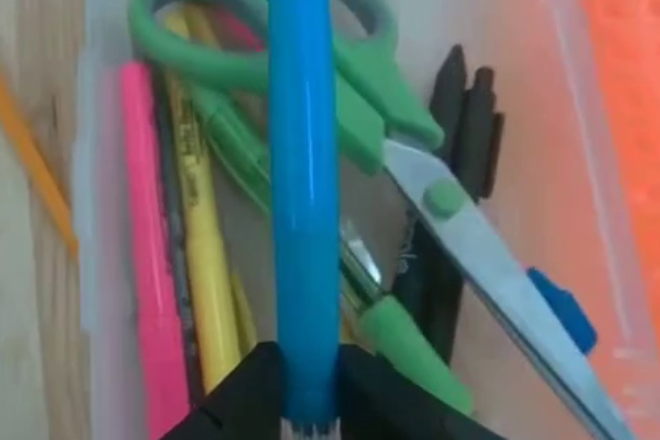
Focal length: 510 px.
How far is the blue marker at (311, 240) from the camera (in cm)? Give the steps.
True span ≈ 1.2 cm
Edges: (274, 242), (337, 240)
Apparent span = √((337 - 274)² + (242 - 240)²) = 63 px
Depth = focal length · true span / apparent span = 510 · 1.2 / 63 = 9.7 cm
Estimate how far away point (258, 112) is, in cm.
15.0
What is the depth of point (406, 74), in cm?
16.9
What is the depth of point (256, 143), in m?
0.146
